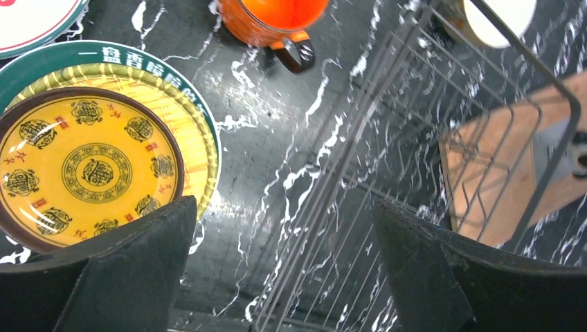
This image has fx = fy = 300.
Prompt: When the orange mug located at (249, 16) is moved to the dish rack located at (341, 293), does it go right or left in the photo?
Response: Right.

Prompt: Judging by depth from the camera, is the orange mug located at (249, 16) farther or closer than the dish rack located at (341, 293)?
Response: Closer.

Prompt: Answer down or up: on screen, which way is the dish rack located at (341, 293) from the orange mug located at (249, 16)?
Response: Down.

